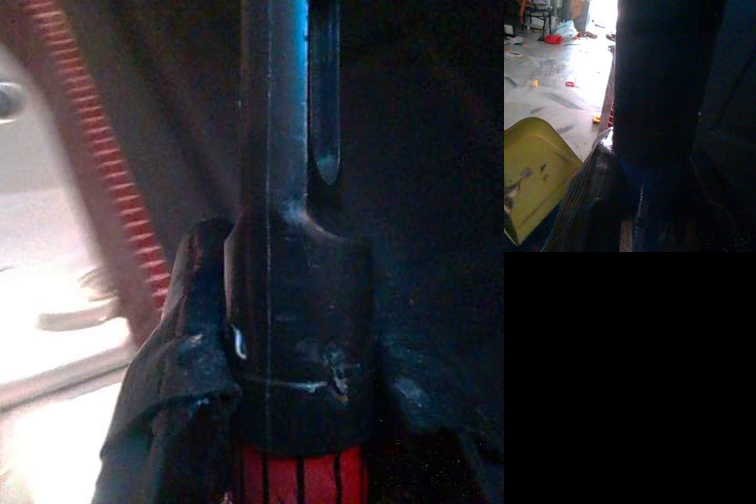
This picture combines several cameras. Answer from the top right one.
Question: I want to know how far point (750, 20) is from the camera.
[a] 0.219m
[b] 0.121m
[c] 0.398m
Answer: c

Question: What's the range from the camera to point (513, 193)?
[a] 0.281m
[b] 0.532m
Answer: b

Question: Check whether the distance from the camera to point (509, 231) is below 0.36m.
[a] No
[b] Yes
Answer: a

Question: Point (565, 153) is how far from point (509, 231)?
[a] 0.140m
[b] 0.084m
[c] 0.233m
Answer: c

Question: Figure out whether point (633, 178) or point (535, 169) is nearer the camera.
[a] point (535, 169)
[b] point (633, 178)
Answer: b

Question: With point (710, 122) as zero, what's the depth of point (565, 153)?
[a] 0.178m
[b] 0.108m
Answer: b

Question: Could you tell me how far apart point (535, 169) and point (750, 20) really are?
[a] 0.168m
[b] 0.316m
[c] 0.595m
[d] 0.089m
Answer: c

